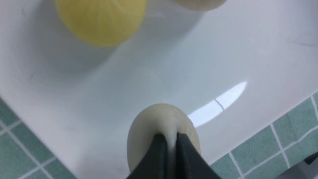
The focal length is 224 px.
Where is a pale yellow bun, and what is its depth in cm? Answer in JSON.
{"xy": [99, 19], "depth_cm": 12.1}
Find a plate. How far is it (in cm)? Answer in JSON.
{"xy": [223, 50], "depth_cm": 19.0}
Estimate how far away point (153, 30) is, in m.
0.175
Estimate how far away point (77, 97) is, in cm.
17.4
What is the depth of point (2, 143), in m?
0.177
